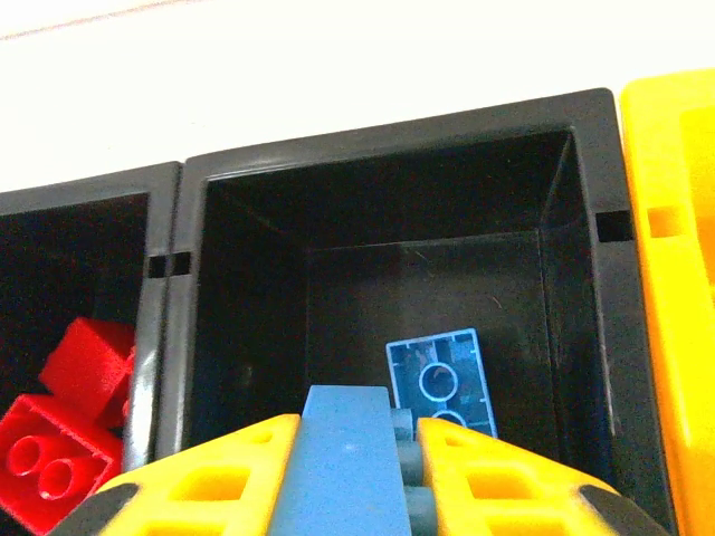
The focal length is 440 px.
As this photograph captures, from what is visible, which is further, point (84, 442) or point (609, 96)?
point (84, 442)

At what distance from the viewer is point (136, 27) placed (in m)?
0.275

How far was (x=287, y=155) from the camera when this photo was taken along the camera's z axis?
0.416 feet

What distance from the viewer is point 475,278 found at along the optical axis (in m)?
0.176

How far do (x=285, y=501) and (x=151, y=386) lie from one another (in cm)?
7.5

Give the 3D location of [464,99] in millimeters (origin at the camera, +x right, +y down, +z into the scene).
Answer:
(48, -77, 197)

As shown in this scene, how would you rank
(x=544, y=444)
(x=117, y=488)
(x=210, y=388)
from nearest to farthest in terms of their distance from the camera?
(x=117, y=488)
(x=210, y=388)
(x=544, y=444)

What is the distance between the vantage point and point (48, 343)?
0.665ft

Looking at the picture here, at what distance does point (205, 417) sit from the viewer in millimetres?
125

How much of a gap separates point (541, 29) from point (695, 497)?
0.188 meters

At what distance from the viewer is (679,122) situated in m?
0.096

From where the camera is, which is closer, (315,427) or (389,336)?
(315,427)

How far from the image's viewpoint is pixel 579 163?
0.102 metres

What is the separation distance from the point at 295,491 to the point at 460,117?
95 mm

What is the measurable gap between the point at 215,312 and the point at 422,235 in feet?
0.289

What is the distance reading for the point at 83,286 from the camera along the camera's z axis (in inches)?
8.73

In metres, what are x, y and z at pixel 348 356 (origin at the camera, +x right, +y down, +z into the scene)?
(-0.004, 0.035, 0.184)

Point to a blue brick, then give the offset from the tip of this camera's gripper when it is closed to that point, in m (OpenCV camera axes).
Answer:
[340,441], offset (-0.004, -0.005, -0.014)
